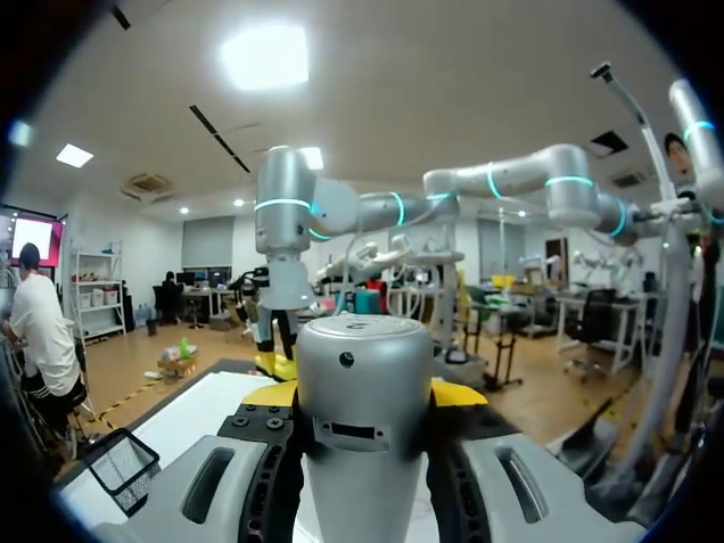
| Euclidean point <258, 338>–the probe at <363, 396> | 0.37 metres |
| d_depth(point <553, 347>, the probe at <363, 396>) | 2.37 metres |
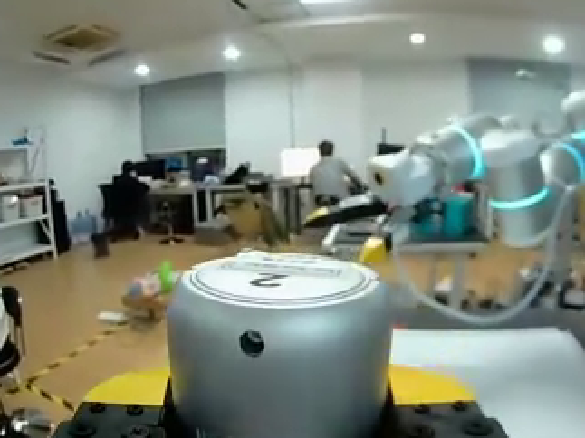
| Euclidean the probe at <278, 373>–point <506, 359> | 0.66 metres |
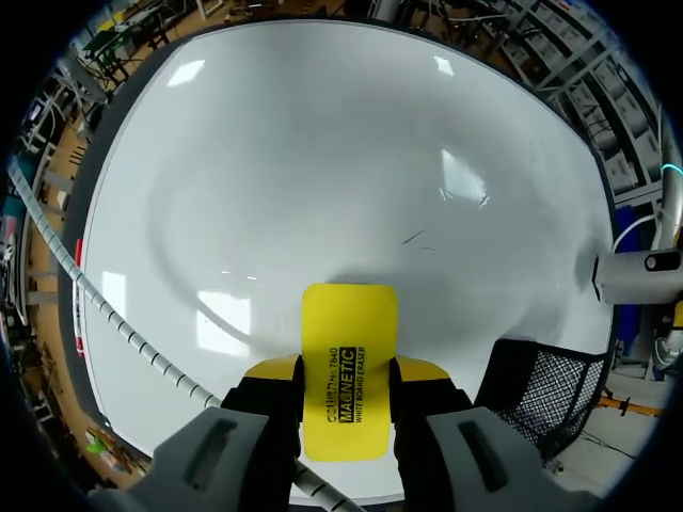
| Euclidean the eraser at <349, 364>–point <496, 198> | 0.19 metres |
